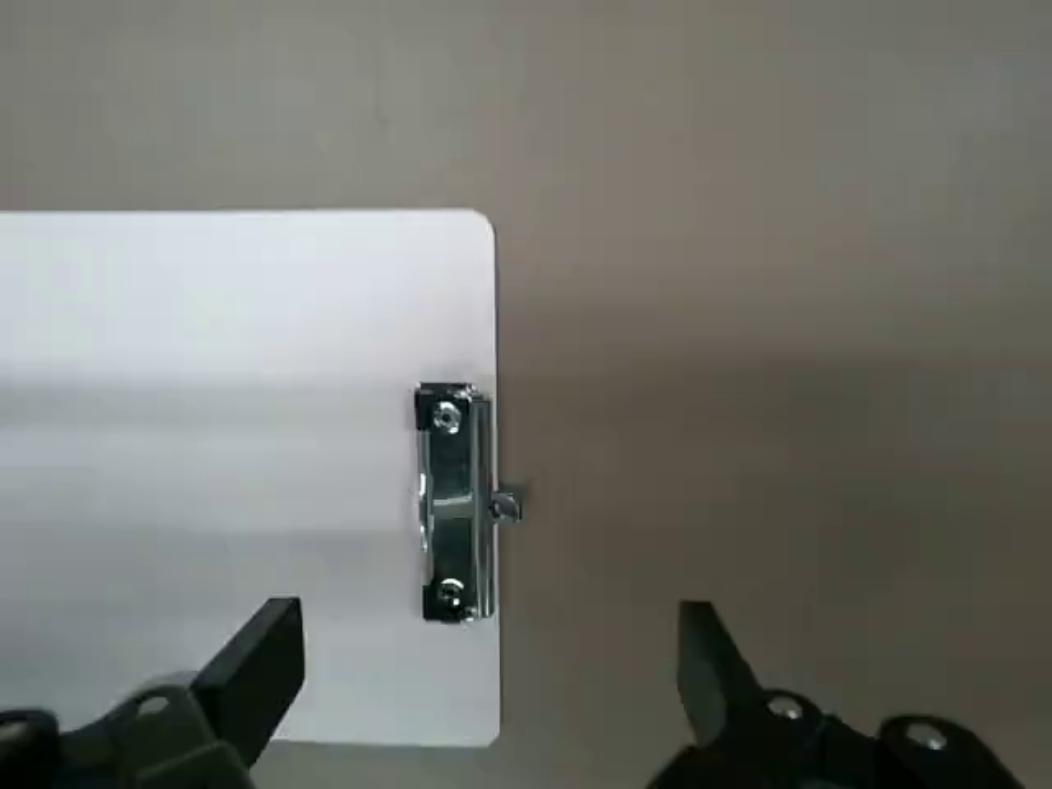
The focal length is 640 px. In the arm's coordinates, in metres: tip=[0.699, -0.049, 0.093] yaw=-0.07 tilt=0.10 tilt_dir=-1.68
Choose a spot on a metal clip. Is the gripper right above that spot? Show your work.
Metal clip: at (462, 502)
Going straight down, the gripper lands at: (513, 476)
Gap right in the image ≈ -0.019 m
Gap up in the image ≈ -0.009 m
Image right, in the arm's axes = (cos(yaw), sin(yaw)) = (cos(-0.07), sin(-0.07)) = (0.998, -0.070)
Image up, in the arm's axes = (-sin(yaw), cos(yaw)) = (0.070, 0.998)
Move = gap right × image right + gap up × image up = -0.019 × (0.998, -0.070) + (-0.009) × (0.070, 0.998) = (-0.020, -0.008) m
Goal = tip + move = (0.699, -0.049) + (-0.020, -0.008) = (0.679, -0.057) m
Length of the move = √((-0.020)² + (-0.008)²) = 0.022 m
Lined up (within 0.02 m)? 0.022 ≥ 0.02, so no
